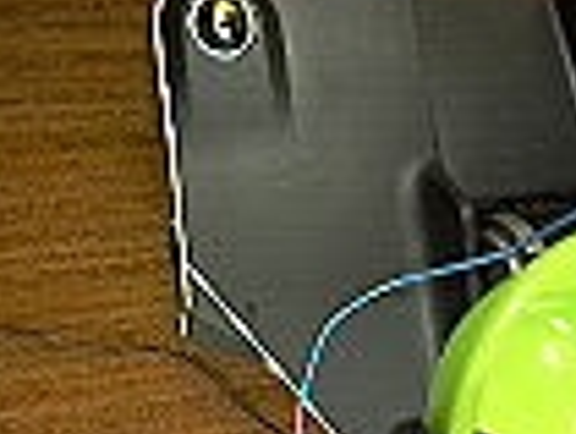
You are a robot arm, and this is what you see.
I'd like to know the distance between the point at (359, 266) and the point at (556, 310). I need it in cm. Answer in JSON. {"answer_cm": 26.5}
What is the true 3D distance from the point at (485, 145) to the point at (452, 200)? I need it in cm. Answer in JSON. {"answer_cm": 11.1}
Find which of the point at (331, 217) and the point at (529, 96) lies farther from the camera. Answer in JSON. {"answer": "point at (529, 96)"}
What distance separates the point at (485, 145) from the camera? I need it in cm. Answer in JSON. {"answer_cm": 47.8}
How much farther than the point at (556, 310) is the point at (452, 200) from the camera? I need it in cm. Answer in JSON. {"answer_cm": 26.1}
